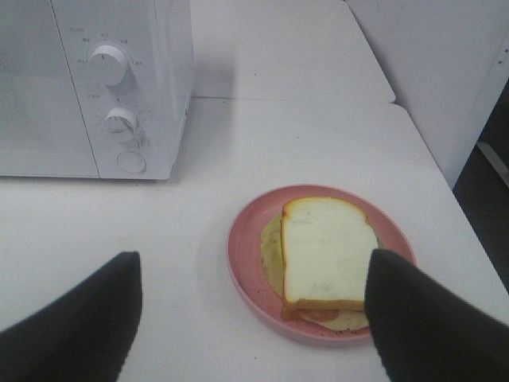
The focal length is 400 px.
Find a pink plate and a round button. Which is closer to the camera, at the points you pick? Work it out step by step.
Pink plate: at (244, 256), depth ≈ 46.6 cm
Round button: at (131, 162), depth ≈ 51.8 cm
Depths: 46.6 < 51.8
Answer: pink plate
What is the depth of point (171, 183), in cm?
56.0
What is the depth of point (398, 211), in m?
0.539
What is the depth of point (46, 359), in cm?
6.6
